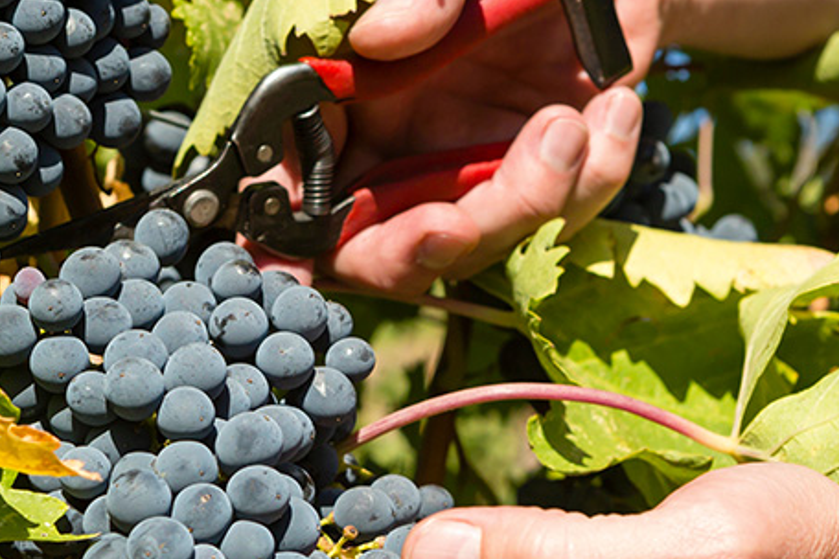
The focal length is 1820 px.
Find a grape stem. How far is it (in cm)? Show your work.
Pixel: (552, 394)
Edges: (343, 442), (770, 456)
Apparent size = sqrt((770 - 343)^2 + (456 - 442)^2) = 427 px
True size ≈ 10.9 cm
Distance from the camera = focal length * true size / apparent size = 1820 * 10.9 / 427 = 46.5 cm
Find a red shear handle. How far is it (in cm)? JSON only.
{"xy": [468, 28], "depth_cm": 49.7}
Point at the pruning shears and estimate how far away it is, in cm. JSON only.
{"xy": [356, 83], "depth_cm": 48.3}
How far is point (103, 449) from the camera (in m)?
0.416
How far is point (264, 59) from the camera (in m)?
0.474
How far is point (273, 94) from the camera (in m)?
0.470
